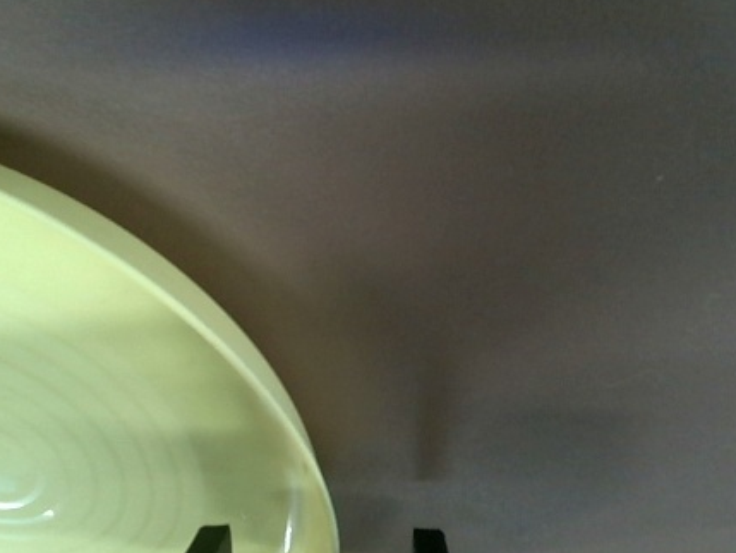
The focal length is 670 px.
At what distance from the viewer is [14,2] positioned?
0.108 metres

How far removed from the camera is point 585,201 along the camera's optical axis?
0.117 meters

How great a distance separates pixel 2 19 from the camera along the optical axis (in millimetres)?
109

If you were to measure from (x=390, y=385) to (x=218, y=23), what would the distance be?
7.7cm

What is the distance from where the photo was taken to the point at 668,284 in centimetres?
12.4

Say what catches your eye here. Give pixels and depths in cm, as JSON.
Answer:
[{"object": "yellow plate", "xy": [23, 443], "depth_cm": 15.3}]

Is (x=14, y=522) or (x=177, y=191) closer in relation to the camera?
(x=177, y=191)

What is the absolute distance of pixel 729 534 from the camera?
156mm

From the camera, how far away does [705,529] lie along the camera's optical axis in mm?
156

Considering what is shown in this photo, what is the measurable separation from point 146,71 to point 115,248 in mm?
30

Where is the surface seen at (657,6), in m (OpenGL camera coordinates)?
(0.043, 0.040, -0.101)

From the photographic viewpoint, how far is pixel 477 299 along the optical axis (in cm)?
12.9

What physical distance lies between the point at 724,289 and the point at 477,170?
0.053m

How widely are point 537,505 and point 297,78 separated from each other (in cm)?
11.1

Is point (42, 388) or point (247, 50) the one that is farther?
point (42, 388)

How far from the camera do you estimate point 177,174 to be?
120 mm

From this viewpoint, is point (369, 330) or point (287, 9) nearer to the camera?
point (287, 9)

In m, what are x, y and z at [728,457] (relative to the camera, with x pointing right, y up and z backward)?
(0.080, -0.040, -0.144)
